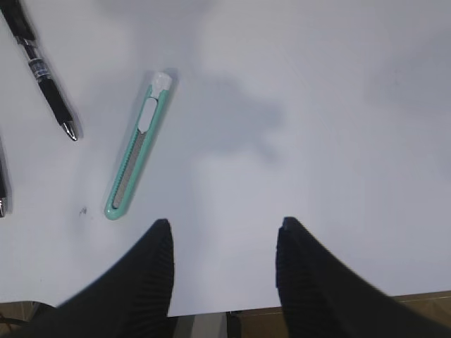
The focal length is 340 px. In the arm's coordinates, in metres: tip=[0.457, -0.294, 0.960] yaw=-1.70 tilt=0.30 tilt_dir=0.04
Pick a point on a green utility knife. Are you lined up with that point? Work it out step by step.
Green utility knife: at (152, 107)
Spot straight below the gripper: (230, 159)
Offset right in the image ≈ -0.063 m
Offset up in the image ≈ 0.043 m
Image right, in the arm's axes = (cos(yaw), sin(yaw)) = (cos(-1.70), sin(-1.70)) = (-0.129, -0.992)
Image up, in the arm's axes = (-sin(yaw), cos(yaw)) = (0.992, -0.129)
Move = offset right × image right + offset up × image up = -0.063 × (-0.129, -0.992) + 0.043 × (0.992, -0.129) = (0.051, 0.057) m
Target = tip + move = (0.457, -0.294) + (0.051, 0.057) = (0.508, -0.237) m
Length of the move = √(0.051² + 0.057²) = 0.076 m
Lined up (within 0.02 m)? 0.076 ≥ 0.02, so no
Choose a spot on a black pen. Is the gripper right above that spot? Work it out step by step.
Black pen: at (15, 24)
Spot straight below the gripper: (230, 159)
Offset right in the image ≈ -0.175 m
Offset up in the image ≈ 0.109 m
Image right, in the arm's axes = (cos(yaw), sin(yaw)) = (cos(-1.70), sin(-1.70)) = (-0.129, -0.992)
Image up, in the arm's axes = (-sin(yaw), cos(yaw)) = (0.992, -0.129)
Move = offset right × image right + offset up × image up = -0.175 × (-0.129, -0.992) + 0.109 × (0.992, -0.129) = (0.131, 0.160) m
Target = tip + move = (0.457, -0.294) + (0.131, 0.160) = (0.588, -0.134) m
Length of the move = √(0.131² + 0.160²) = 0.207 m
Lined up (within 0.02 m)? 0.207 ≥ 0.02, so no
